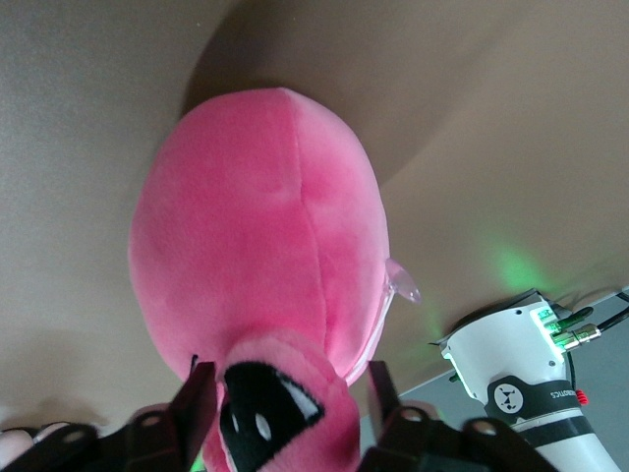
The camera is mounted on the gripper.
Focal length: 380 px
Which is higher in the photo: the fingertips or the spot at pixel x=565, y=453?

the fingertips

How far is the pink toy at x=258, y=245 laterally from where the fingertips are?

left by 1.2 centimetres

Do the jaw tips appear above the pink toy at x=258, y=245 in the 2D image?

no

